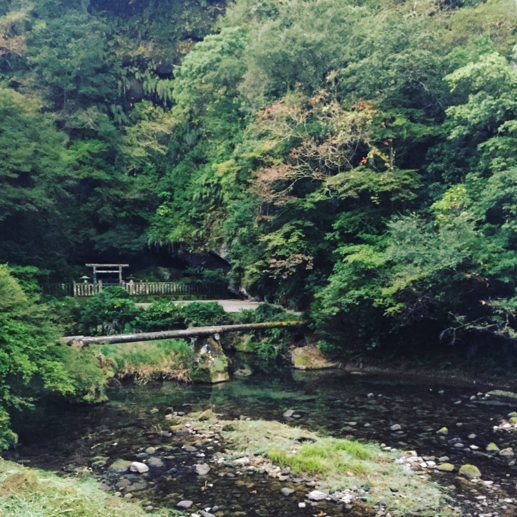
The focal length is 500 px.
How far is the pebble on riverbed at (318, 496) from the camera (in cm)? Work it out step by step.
Endpoints: (306, 495), (327, 495)
Real size ≈ 34.2 cm
Size in the image = 327 − 306 = 21 px
Distance = focal length × real size ÷ size in the image = 500 × 34.2 ÷ 21 = 814.3 cm
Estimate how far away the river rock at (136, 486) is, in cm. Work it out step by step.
Endpoints: (126, 489), (147, 485)
Real size ≈ 37.1 cm
Size in the image = √((147 − 126)² + (489 − 485)²) = 21 px
Distance = focal length × real size ÷ size in the image = 500 × 37.1 ÷ 21 = 883.3 cm
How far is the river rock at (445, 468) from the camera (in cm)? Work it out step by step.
Endpoints: (436, 466), (454, 468)
Real size ≈ 34.8 cm
Size in the image = √((454 − 436)² + (468 − 466)²) = 18 px
Distance = focal length × real size ÷ size in the image = 500 × 34.8 ÷ 18 = 966.7 cm
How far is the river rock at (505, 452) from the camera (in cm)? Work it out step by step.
Endpoints: (498, 453), (513, 451)
Real size ≈ 30.9 cm
Size in the image = √((513 − 498)² + (453 − 451)²) = 15 px
Distance = focal length × real size ÷ size in the image = 500 × 30.9 ÷ 15 = 1030.0 cm
